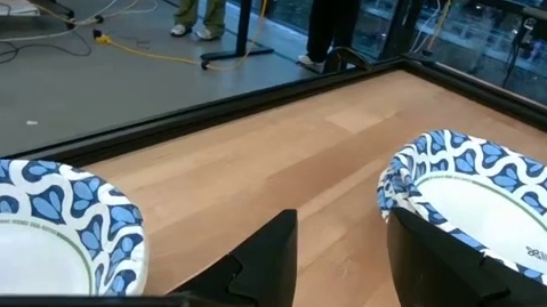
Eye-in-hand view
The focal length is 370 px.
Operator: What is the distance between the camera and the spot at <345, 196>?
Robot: 34.0cm
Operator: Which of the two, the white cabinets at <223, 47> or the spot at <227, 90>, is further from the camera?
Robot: I can't tell, because I don't see any white cabinets.
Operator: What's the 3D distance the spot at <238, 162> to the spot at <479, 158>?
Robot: 22.6cm
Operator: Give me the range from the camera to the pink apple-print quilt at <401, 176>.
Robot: I can't find the pink apple-print quilt in this picture.
